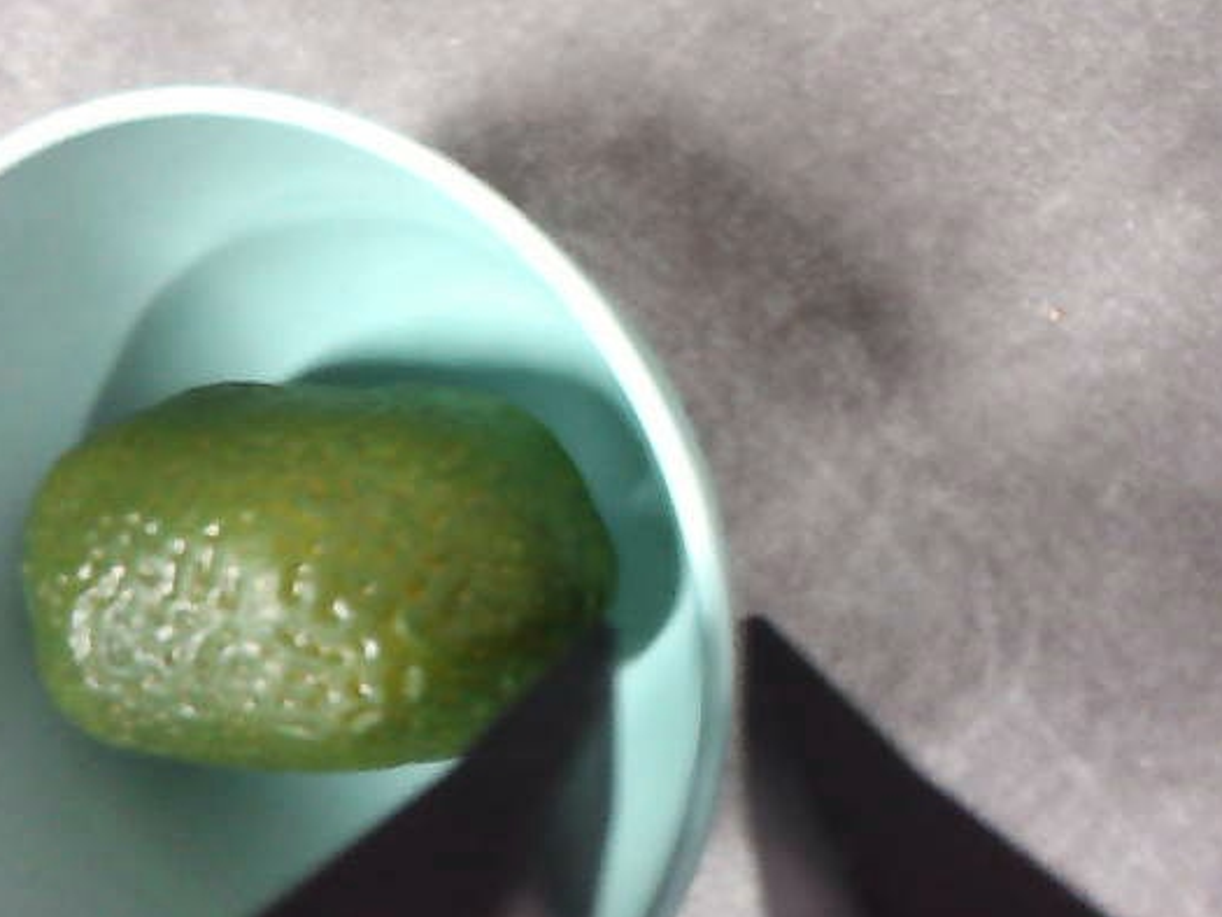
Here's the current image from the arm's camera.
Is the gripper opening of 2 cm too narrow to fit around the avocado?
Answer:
yep
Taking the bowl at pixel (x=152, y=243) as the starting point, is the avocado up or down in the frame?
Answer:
down
